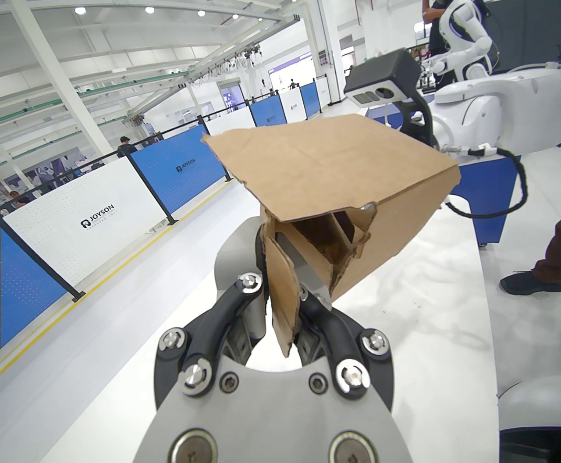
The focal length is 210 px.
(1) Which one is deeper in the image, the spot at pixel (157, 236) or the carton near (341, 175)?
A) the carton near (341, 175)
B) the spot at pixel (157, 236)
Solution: B
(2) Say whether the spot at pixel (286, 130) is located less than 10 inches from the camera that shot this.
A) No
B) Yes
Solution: B
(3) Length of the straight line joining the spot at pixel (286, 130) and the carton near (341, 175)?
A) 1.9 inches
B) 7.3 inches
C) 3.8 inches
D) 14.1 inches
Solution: A
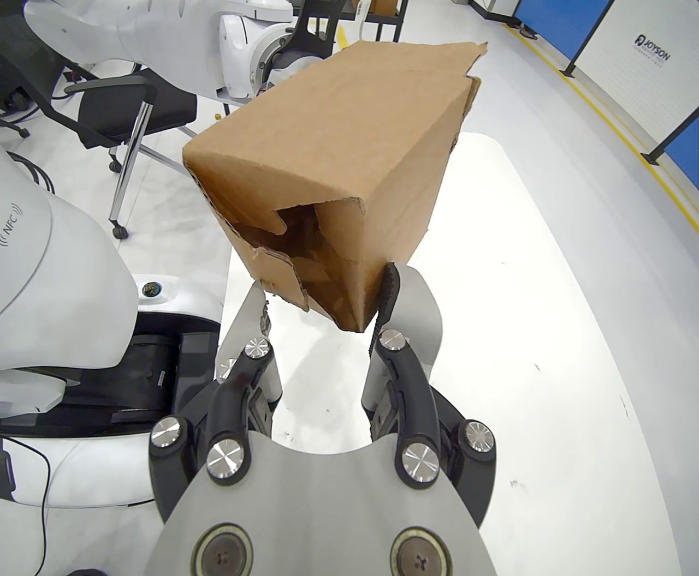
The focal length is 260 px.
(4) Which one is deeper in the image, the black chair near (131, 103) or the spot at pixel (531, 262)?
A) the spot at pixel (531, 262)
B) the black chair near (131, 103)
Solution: B
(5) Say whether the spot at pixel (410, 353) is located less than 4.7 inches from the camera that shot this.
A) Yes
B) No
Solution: A
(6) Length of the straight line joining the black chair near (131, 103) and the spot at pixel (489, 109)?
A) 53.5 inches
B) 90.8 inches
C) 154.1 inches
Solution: B
